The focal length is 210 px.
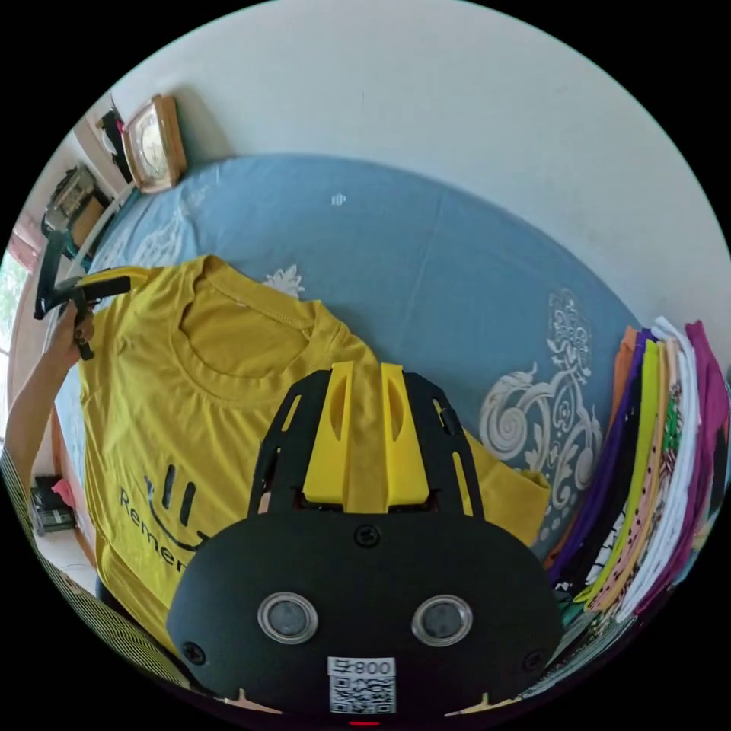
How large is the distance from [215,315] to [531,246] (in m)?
0.522

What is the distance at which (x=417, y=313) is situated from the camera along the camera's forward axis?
0.820ft

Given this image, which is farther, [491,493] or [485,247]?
[485,247]

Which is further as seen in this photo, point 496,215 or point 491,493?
point 496,215

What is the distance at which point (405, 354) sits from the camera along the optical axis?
0.793 feet

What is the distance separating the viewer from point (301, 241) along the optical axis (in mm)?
274

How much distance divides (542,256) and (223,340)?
52.7 centimetres

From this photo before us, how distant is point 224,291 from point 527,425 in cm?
45.8

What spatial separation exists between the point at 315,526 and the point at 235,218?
1.551ft

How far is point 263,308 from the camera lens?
253 mm

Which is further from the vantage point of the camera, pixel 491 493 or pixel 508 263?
pixel 508 263

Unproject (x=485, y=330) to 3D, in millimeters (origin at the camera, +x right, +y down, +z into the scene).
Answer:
(148, -51, 246)

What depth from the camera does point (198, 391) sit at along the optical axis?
237 millimetres

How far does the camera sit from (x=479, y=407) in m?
0.230

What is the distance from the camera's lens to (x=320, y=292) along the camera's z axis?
0.844 feet

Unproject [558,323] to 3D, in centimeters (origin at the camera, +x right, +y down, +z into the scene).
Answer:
(29.3, -7.4, 24.8)

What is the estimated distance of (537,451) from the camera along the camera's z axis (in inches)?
8.59

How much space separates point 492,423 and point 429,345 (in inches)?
4.80

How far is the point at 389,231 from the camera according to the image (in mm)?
272

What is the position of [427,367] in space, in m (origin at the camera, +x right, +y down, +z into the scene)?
(0.067, -0.004, 0.239)

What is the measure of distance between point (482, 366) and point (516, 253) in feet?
0.695
